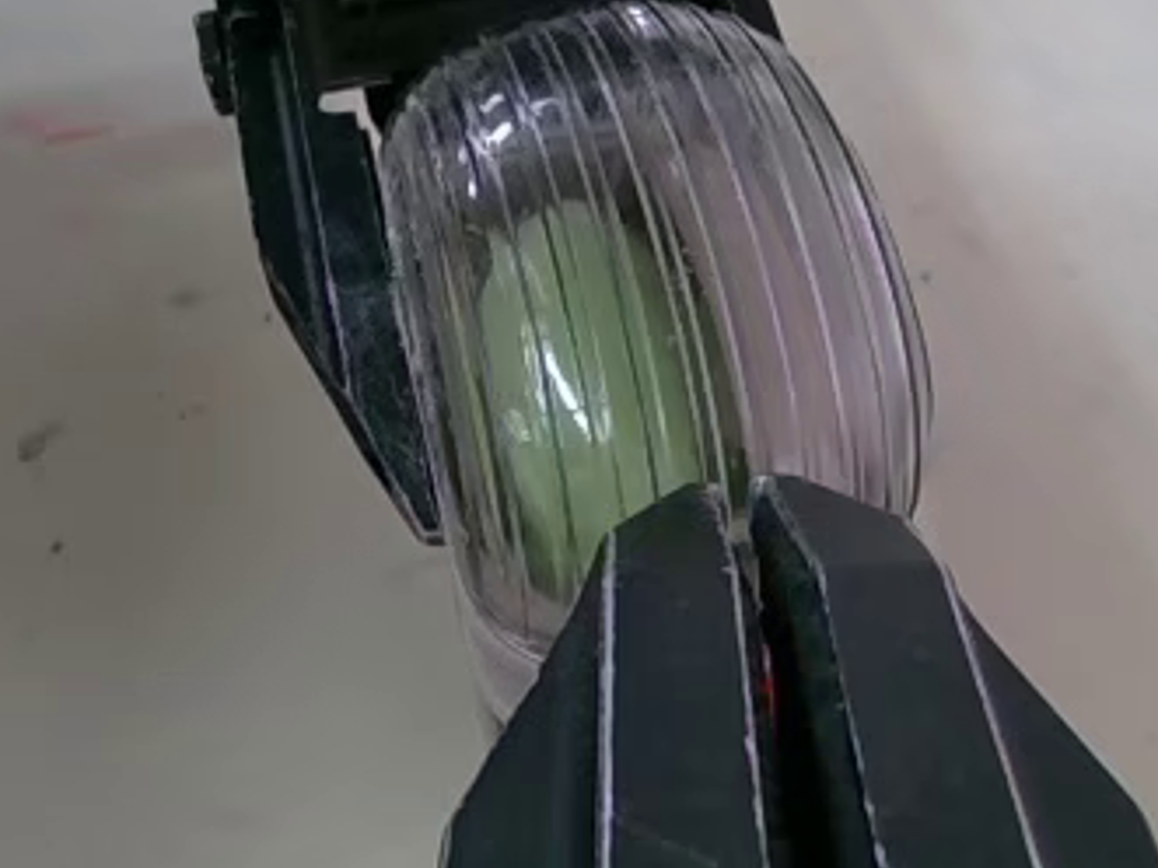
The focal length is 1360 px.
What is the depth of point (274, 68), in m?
0.166
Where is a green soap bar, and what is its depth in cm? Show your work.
Pixel: (592, 428)
Opposite edges: (490, 421), (683, 370)
Size in pixels = sqrt((683 - 490)^2 + (421 - 370)^2) = 200 px
Real size ≈ 1.8 cm
Distance from the camera = focal length * real size / size in pixels = 1360 * 1.8 / 200 = 12.2 cm
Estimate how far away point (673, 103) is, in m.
0.129
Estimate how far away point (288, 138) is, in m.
0.162
